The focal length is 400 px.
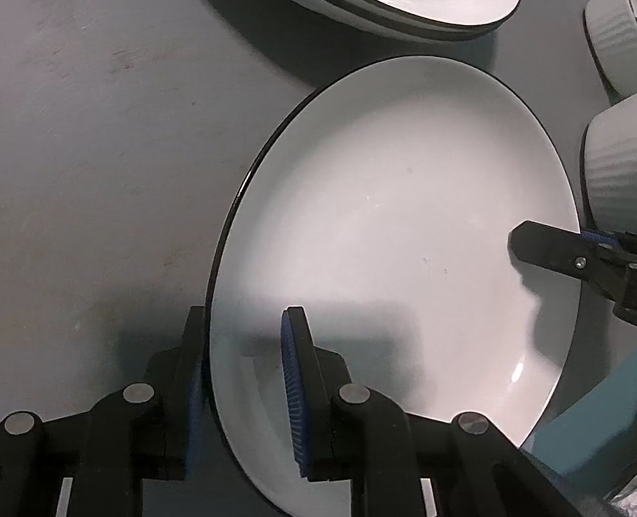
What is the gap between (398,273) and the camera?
140 mm

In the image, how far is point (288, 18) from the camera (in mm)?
128

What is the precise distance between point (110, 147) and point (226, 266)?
0.169ft

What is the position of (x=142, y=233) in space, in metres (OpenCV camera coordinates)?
(-0.053, -0.007, 0.111)

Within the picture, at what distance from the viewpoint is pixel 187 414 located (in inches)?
2.83

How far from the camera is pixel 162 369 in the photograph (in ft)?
0.273

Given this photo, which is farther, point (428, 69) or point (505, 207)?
point (505, 207)

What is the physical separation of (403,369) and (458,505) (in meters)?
0.088

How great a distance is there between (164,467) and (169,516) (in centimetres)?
8.4

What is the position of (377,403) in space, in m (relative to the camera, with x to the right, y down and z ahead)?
(0.012, 0.029, 0.075)

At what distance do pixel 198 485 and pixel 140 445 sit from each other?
0.253 ft

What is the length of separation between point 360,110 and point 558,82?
18.7 cm

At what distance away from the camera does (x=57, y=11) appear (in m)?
0.091

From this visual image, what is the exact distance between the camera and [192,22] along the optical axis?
0.370 feet

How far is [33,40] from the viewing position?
0.293 ft

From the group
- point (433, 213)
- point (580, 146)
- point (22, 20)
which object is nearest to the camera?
point (22, 20)

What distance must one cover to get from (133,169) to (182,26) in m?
0.052

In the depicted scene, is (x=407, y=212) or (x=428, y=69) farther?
(x=407, y=212)

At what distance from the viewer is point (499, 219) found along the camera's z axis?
155 mm

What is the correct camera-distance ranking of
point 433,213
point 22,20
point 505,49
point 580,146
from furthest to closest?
point 580,146, point 505,49, point 433,213, point 22,20

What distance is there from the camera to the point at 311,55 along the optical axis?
0.133 metres

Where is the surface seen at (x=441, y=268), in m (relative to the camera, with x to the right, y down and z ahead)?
(0.048, 0.004, 0.148)
